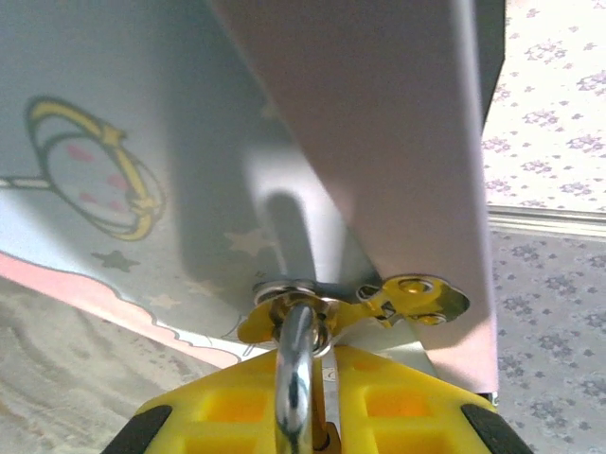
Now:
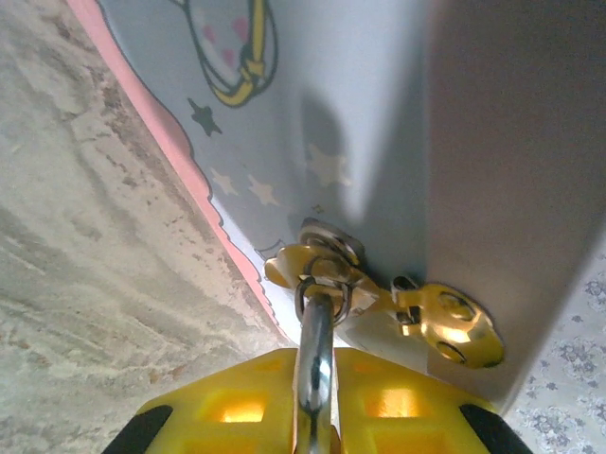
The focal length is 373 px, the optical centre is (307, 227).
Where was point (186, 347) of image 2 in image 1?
hidden
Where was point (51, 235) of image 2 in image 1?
[60, 360]
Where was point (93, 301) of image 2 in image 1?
[83, 399]
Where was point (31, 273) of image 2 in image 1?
[48, 385]
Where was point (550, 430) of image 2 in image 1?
out of view
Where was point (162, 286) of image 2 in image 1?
[129, 384]
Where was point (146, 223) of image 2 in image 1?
[117, 344]
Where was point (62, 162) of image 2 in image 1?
[69, 317]
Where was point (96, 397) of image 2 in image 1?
out of view
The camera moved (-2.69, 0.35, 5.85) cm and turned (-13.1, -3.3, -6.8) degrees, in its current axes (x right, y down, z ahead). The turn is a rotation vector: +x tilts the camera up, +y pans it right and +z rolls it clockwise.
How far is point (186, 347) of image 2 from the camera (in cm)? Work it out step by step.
In image 1: hidden, so can't triangulate
Depth by eye ≈ 10.4 cm
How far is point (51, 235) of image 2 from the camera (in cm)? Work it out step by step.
In image 1: (60, 360)
Lens distortion: small
Corrected for the turn = (60, 360) rotated by (13.1, 3.3, 6.8) degrees = (92, 241)
Shift in x = 92 − 51 = 41 px
Pixels from centre = 92 − 307 = -215 px
Depth = (focal length × move right − pixels from centre × move ahead) ÷ shift = (373 × (-2.69) − (-215) × 5.85) ÷ 41 = (-1003.37 − (-1257.75)) ÷ 41 = 254.38 ÷ 41 = 6.2 cm
